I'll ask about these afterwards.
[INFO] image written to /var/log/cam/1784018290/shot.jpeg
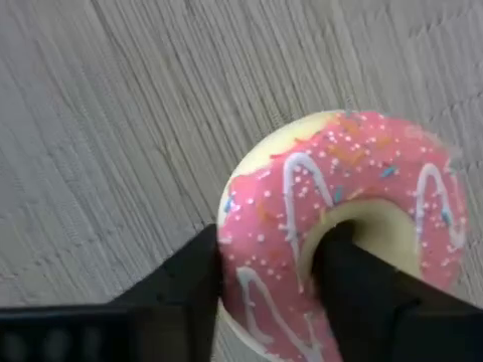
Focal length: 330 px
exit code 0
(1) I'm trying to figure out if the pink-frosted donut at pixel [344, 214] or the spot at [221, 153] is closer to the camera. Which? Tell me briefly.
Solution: That's the pink-frosted donut at pixel [344, 214].
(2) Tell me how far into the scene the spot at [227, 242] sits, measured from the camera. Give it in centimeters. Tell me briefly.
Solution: About 9.3 cm.
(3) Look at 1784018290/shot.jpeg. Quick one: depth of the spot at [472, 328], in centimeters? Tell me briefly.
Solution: Close to 4.4 cm.
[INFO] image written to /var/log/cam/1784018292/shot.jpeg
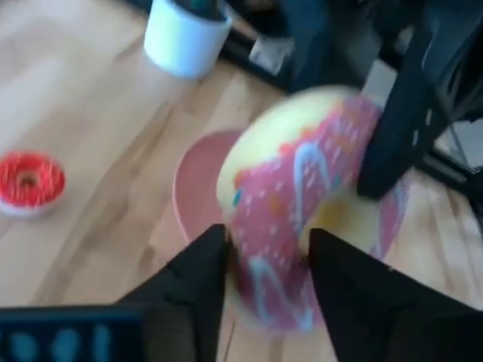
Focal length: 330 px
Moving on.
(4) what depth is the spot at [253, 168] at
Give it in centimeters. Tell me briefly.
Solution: Close to 9.9 cm.
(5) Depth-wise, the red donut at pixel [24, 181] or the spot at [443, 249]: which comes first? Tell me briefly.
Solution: The red donut at pixel [24, 181] sits closer.
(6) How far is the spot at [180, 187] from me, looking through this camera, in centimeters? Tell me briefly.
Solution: 29.1 cm from the camera.
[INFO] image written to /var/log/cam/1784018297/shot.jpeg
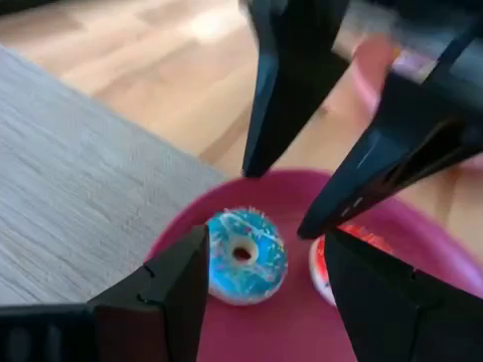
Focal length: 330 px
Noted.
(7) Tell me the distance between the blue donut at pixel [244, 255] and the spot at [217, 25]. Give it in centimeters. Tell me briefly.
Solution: Straight line: 33.3 cm.
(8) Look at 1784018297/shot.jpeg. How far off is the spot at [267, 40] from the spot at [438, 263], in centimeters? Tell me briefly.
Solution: That's roughly 16.7 cm.
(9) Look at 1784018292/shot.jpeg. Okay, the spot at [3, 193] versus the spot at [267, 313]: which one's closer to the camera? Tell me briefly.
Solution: The spot at [267, 313], I think.
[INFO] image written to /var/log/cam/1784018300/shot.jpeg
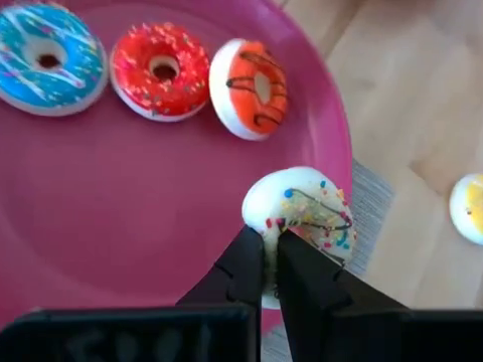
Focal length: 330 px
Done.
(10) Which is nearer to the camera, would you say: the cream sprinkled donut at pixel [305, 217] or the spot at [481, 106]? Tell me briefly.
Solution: The cream sprinkled donut at pixel [305, 217] is closest.
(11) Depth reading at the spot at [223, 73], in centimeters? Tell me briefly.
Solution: That's 15.8 cm.
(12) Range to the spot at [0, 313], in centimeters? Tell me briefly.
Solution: The depth is 11.8 cm.
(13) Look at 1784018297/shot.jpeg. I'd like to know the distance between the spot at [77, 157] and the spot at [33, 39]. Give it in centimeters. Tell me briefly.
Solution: Around 15.9 cm, point to point.
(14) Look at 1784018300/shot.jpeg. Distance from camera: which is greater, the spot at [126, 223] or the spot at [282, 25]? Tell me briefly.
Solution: The spot at [282, 25], I'd say.
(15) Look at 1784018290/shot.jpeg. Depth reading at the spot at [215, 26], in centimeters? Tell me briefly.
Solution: It's about 13.4 cm away.
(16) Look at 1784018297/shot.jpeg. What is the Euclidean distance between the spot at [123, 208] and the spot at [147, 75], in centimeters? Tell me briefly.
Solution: Approximately 15.4 cm.
